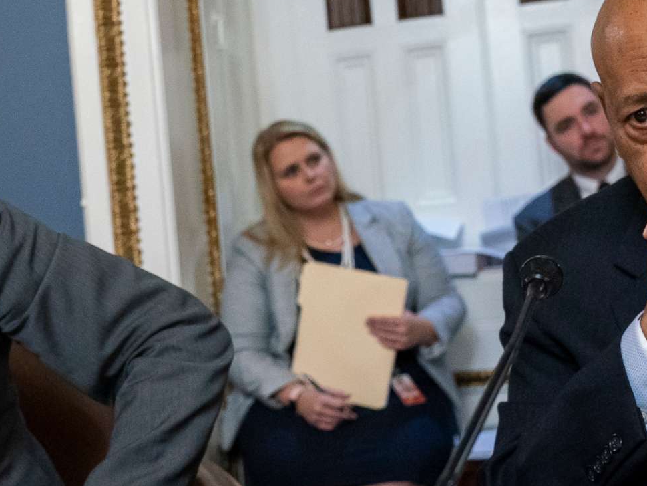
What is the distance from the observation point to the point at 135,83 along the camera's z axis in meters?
3.32

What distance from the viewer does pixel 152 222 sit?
3328 mm

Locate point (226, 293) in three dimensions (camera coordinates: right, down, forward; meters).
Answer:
(-0.30, 0.15, 3.59)

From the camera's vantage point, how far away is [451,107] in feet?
14.4

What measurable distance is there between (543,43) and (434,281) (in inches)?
43.9

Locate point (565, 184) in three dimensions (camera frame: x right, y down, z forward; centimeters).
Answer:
(75, -18, 378)

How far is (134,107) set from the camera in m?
3.32

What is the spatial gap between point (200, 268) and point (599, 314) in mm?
2325

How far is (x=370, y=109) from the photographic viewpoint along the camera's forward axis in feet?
14.6

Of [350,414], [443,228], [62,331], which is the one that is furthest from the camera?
[443,228]

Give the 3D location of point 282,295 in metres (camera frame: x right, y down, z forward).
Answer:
(-0.13, 0.16, 3.54)

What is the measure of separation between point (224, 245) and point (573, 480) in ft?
8.65

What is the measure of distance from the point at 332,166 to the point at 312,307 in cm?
57

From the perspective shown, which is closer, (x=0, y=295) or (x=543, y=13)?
(x=0, y=295)

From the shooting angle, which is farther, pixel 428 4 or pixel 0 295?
pixel 428 4

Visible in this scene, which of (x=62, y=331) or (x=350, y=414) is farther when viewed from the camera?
(x=350, y=414)

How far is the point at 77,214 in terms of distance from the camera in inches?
134

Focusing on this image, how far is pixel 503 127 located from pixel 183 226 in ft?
4.73

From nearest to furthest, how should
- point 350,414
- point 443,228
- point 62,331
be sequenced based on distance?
point 62,331
point 350,414
point 443,228

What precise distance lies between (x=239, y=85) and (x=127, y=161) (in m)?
0.99

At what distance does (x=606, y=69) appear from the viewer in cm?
136

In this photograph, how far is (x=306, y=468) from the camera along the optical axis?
10.7 ft

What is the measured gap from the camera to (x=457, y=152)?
4.38 meters
